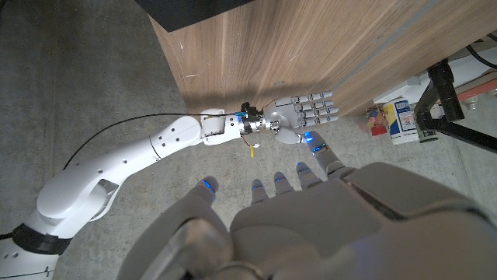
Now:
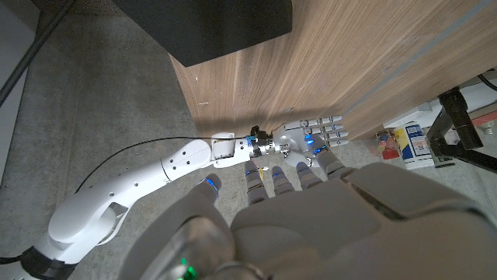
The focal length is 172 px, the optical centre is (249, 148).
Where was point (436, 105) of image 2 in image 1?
[425, 79]
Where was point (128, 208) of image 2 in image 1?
[118, 185]
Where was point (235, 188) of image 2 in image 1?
[228, 166]
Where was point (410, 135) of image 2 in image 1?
[398, 111]
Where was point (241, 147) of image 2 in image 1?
[232, 124]
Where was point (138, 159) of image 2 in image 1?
[127, 139]
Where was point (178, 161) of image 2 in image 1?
[167, 138]
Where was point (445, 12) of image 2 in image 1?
out of view
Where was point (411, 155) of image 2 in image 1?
[398, 131]
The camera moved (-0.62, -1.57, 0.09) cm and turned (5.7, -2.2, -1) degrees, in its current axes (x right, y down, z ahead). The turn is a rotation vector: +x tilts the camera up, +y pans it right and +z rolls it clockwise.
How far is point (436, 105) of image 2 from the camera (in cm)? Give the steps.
In image 1: (425, 79)
Lens distortion: small, but non-square pixels can throw off triangulation
Estimated depth ≈ 57.5 cm
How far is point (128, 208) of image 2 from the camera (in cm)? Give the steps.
In image 1: (118, 185)
Lens distortion: small, but non-square pixels can throw off triangulation
Estimated depth ≈ 43.2 cm
